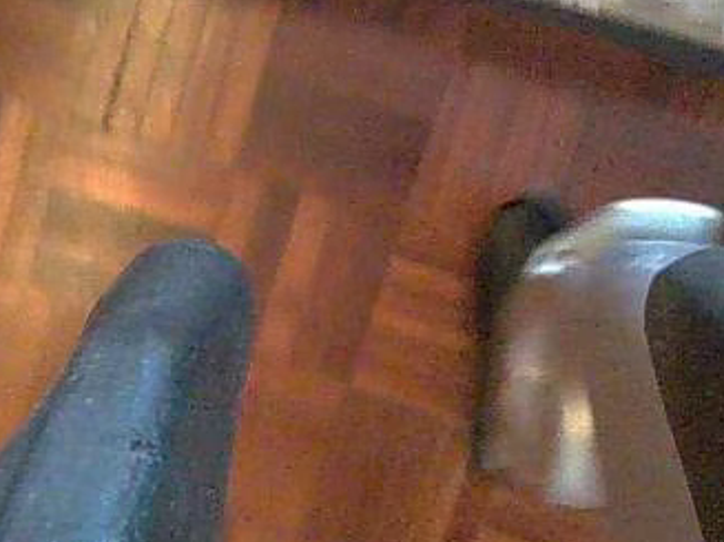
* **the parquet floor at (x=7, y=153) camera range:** 641 mm
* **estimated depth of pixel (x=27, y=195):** 647 mm
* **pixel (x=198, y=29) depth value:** 619 mm
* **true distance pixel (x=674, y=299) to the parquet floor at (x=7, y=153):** 619 mm
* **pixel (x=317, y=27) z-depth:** 619 mm
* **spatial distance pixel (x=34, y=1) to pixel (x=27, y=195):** 138 mm
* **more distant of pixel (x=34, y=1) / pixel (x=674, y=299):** pixel (x=34, y=1)
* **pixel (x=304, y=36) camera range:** 620 mm
